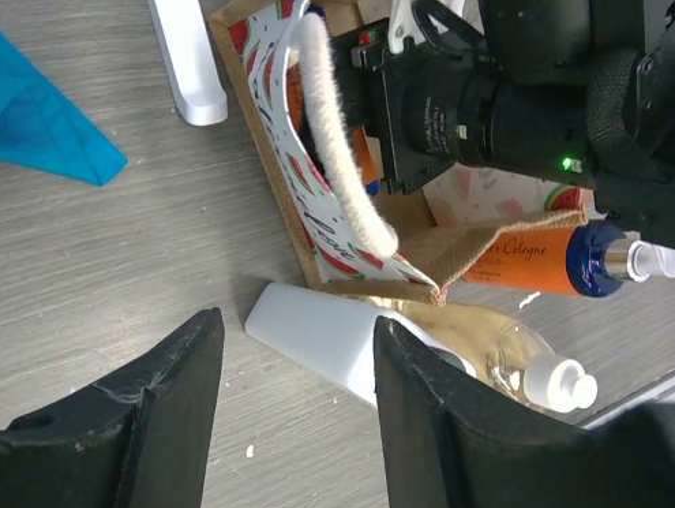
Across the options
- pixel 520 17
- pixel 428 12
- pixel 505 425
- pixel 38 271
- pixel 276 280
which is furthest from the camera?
pixel 276 280

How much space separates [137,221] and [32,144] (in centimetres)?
7.9

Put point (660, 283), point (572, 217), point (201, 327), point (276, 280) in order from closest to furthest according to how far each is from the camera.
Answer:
point (201, 327) < point (572, 217) < point (276, 280) < point (660, 283)

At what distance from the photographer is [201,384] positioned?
117 millimetres

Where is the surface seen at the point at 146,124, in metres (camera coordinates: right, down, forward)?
(-0.130, -0.088, 0.357)

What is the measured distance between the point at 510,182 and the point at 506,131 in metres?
0.130

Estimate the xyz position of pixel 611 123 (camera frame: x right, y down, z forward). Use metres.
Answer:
(0.105, -0.050, 0.211)

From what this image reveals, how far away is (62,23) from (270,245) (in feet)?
0.661

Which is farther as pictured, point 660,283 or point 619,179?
point 660,283

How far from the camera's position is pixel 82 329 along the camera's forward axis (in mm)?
342

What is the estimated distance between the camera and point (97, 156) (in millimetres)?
335

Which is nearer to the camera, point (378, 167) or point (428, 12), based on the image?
point (428, 12)

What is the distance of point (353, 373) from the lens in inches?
10.26

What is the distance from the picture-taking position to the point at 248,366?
400 mm

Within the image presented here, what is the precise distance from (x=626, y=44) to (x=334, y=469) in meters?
0.365

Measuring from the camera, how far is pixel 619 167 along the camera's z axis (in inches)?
8.45

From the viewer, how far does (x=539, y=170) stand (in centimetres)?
25.6

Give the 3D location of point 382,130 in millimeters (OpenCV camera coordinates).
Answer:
(25, -69, 304)

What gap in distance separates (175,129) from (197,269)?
99 mm

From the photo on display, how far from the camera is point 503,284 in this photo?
1.466ft

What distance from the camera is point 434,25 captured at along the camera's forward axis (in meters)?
0.288

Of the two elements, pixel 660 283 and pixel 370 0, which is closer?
pixel 370 0

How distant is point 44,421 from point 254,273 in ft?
1.081
